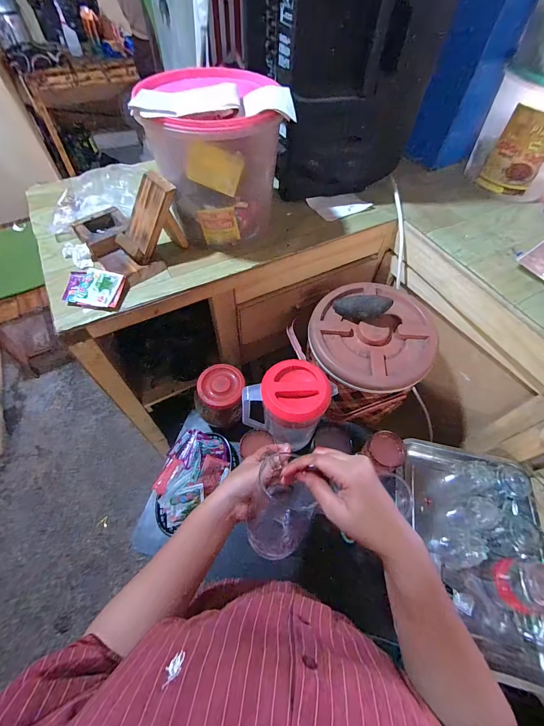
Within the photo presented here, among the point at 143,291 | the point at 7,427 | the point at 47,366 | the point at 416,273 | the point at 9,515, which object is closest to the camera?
the point at 143,291

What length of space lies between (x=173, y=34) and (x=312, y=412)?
1.285m

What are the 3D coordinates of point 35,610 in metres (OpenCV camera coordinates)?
(-0.902, 0.943, 1.168)

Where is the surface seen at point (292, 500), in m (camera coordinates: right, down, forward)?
(0.026, 0.180, 0.402)

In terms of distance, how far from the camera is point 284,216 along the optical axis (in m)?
0.759

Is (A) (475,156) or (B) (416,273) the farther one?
(A) (475,156)

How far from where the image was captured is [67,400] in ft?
5.261

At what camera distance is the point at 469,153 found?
84.0 centimetres

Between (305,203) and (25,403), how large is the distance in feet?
5.581

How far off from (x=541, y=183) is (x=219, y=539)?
1.085 m

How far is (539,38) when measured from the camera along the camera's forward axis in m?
0.625

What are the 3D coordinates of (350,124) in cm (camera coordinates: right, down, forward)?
(16.2, -48.9, 62.8)

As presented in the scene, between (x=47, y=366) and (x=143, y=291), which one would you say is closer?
(x=143, y=291)

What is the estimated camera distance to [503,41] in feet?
2.210

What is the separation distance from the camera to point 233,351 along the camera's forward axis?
2.670 feet

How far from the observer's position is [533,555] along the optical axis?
575mm

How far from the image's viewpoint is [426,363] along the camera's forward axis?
2.040 feet

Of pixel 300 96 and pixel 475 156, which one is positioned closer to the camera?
pixel 300 96

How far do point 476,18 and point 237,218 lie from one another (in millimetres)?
673

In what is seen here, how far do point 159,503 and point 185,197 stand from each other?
61.0 centimetres

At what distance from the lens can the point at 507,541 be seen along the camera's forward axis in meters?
0.605

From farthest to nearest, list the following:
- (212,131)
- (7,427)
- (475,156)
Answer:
(7,427) > (475,156) > (212,131)

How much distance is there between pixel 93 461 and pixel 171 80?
4.810 feet
